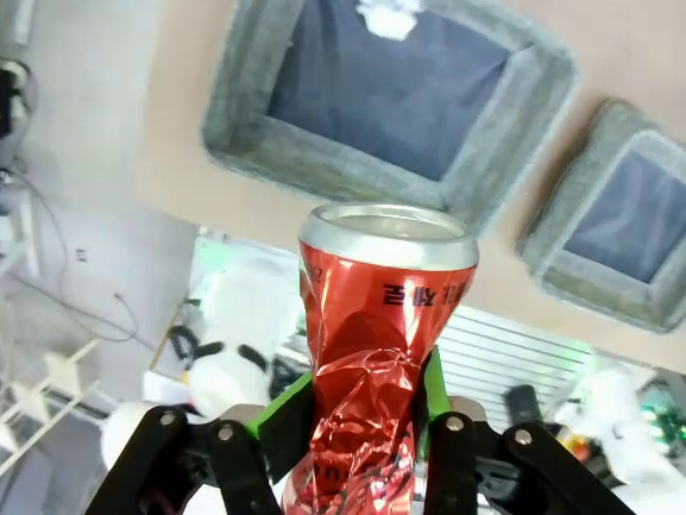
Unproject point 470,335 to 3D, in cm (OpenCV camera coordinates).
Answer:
(24.3, 15.0, 79.6)

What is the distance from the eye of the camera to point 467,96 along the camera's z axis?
40.2 cm

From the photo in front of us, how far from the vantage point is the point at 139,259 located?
166.4 centimetres

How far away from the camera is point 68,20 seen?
1.11 metres

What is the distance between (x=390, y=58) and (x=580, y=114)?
0.21 m

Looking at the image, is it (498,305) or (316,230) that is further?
(498,305)

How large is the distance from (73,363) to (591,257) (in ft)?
7.60

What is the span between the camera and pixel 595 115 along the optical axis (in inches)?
15.78

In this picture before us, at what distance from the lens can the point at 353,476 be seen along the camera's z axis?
4.72 inches

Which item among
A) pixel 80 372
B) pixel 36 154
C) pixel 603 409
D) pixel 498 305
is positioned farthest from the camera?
pixel 80 372

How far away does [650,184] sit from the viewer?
435 mm

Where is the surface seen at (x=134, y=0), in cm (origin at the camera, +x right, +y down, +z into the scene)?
(-65.7, -81.0, 108.4)

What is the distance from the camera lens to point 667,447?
171.0cm

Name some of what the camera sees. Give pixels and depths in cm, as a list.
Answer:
- can (381, 296): 11.1 cm

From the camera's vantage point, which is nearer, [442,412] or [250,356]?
[442,412]

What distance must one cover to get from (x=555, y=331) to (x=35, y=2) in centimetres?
180.0

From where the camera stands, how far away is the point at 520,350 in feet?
2.67

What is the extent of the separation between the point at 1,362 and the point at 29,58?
202.3 cm
